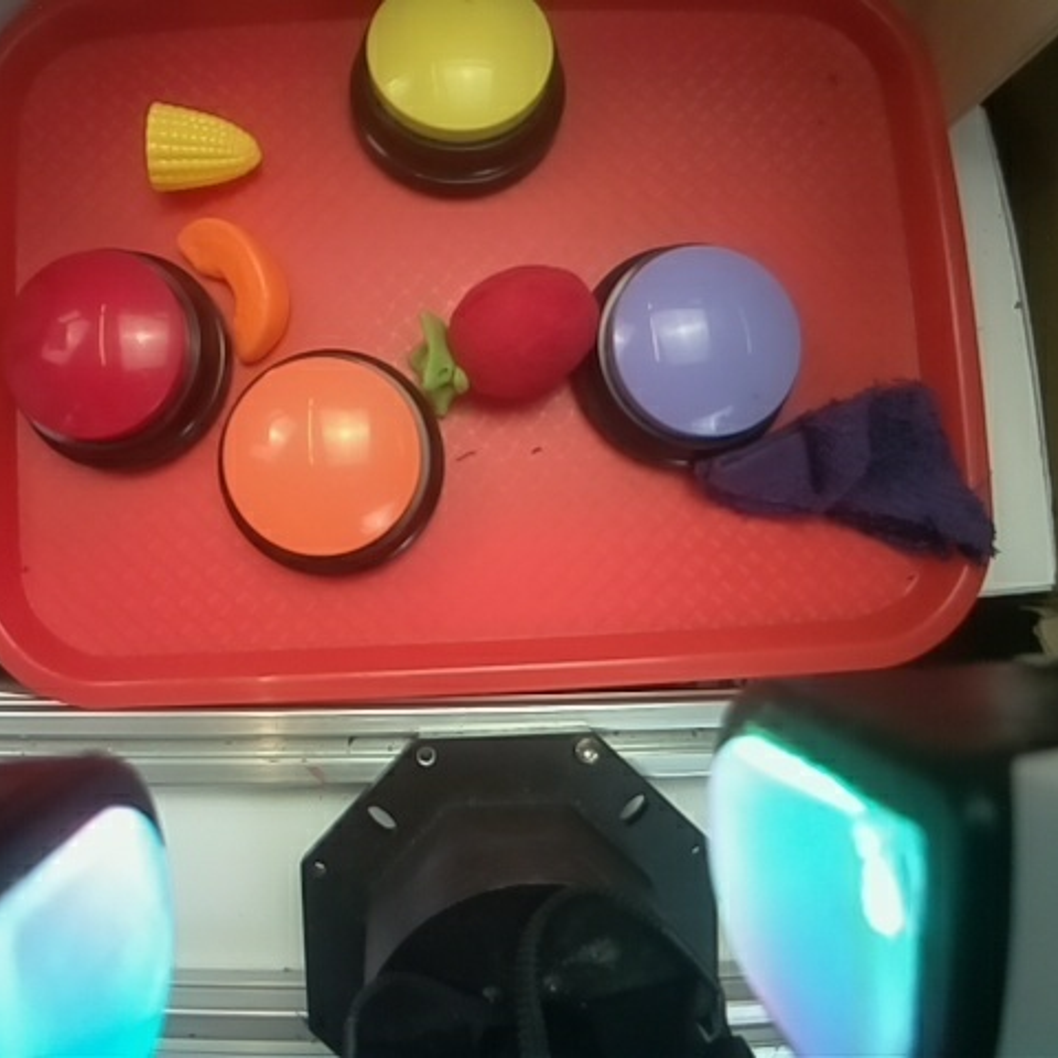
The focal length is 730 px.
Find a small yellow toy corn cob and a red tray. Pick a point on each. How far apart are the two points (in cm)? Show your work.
Small yellow toy corn cob: at (201, 148), depth ≈ 27.7 cm
Red tray: at (503, 616), depth ≈ 29.4 cm
Difference in the image plane ≈ 21.9 cm
Depth difference = 29.4 - 27.7 = 1.7 cm
Straight-line distance = √(difference in the image plane² + depth difference²) = √(21.9² + 1.7²) = 22.0 cm
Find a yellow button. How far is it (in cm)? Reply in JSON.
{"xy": [461, 76], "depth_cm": 26.3}
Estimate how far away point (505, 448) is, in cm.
29.5
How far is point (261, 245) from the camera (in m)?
0.292
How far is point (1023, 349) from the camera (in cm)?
31.6
